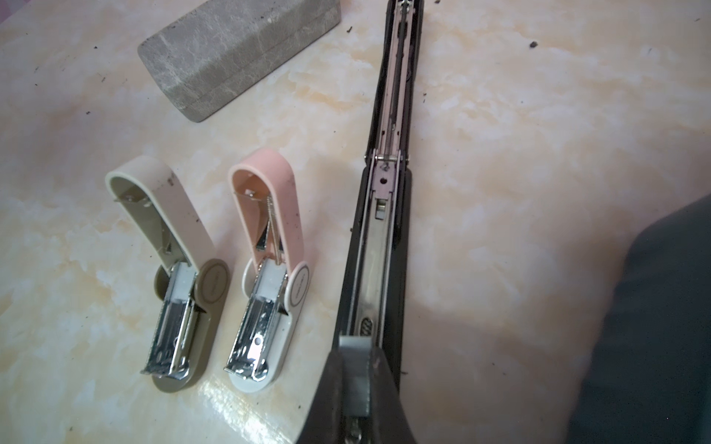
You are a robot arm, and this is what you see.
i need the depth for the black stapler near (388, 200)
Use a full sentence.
The estimated depth of the black stapler near (388, 200) from the camera is 5 inches.
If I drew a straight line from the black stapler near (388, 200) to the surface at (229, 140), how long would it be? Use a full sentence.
In the real scene, the black stapler near (388, 200) and the surface at (229, 140) are separated by 6 inches, point to point.
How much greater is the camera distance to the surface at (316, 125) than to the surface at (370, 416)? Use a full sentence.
The range offset of the surface at (316, 125) beyond the surface at (370, 416) is 5 inches.
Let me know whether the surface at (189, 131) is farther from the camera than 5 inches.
yes
